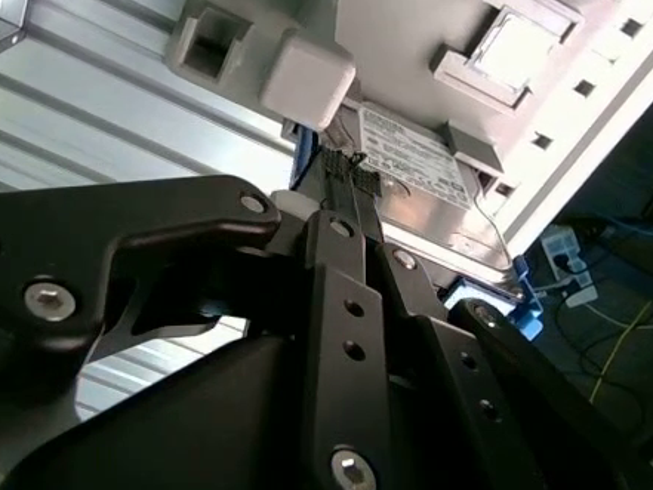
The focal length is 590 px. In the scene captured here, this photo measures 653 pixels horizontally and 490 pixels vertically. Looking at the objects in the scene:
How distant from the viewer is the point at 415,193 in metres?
0.268

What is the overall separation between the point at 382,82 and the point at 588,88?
124mm

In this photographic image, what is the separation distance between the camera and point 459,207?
280 mm

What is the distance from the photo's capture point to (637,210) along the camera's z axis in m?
1.290

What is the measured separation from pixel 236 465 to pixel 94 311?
2.6 cm

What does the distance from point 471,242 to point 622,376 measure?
1540 millimetres

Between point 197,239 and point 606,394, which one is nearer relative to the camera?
point 197,239

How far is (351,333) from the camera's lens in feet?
0.291

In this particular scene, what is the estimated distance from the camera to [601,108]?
14.19 inches

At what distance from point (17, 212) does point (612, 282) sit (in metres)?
1.492

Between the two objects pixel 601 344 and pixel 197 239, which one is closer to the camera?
pixel 197 239

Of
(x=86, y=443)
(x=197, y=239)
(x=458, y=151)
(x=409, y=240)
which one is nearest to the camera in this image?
(x=86, y=443)

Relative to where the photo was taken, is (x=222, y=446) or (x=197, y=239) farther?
(x=197, y=239)

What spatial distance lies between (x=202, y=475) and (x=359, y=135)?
0.802 feet

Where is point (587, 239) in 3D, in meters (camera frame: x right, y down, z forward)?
(0.582, -0.014, 1.327)

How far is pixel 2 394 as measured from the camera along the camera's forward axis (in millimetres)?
68

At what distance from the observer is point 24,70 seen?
1.158ft

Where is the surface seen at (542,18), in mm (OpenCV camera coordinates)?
(117, -122, 316)

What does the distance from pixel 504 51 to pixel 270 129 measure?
14.7cm

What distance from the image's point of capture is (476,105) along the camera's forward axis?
35.3cm

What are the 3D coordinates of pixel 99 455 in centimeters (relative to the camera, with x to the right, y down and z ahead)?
(-2.4, 2.2, 6.0)

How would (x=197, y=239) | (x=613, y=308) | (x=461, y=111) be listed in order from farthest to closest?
(x=613, y=308)
(x=461, y=111)
(x=197, y=239)

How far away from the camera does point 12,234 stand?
76 mm
